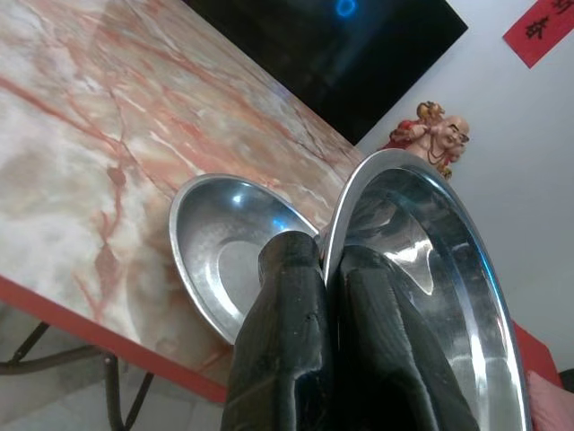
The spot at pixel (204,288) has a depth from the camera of 25 cm.
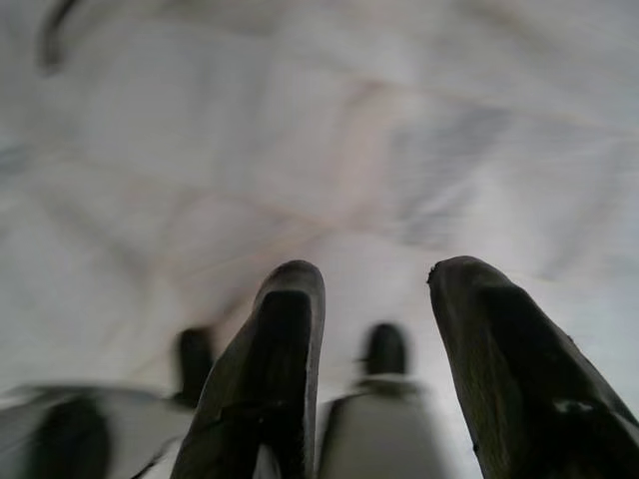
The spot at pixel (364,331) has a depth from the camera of 61 cm.
